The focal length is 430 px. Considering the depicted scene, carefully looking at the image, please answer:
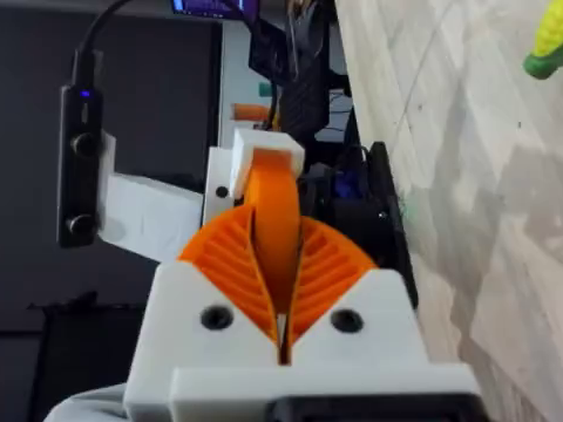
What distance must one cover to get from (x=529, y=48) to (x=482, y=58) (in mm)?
52

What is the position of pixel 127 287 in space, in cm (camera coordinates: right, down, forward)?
(-78.8, 39.2, 218.0)

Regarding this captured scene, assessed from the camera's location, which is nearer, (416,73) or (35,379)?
(416,73)

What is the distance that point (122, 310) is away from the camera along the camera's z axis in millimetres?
1986

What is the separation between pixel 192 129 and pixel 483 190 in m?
2.57

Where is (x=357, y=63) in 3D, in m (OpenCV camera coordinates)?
(0.110, -0.216, 0.628)

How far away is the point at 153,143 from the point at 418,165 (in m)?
2.45

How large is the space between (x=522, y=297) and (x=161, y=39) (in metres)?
2.99

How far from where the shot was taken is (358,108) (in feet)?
2.03

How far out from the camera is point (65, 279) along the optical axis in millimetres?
2137

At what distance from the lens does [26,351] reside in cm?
201.3

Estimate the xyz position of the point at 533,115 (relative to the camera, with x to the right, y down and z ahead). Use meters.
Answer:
(0.154, -0.059, 0.265)

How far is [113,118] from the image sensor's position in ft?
8.64

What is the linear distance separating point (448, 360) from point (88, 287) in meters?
2.12

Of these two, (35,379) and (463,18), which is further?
(35,379)

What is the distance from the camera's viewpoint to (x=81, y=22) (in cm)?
256.0

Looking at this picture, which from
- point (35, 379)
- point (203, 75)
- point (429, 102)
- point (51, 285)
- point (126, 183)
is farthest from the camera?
point (203, 75)

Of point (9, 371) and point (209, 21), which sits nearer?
point (9, 371)

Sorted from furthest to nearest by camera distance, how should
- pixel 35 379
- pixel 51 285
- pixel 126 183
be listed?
pixel 51 285 > pixel 35 379 > pixel 126 183

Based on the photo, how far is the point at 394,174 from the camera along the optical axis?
0.48m

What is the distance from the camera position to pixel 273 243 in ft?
0.50

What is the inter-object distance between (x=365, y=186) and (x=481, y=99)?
236mm

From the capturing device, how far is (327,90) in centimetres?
88.4
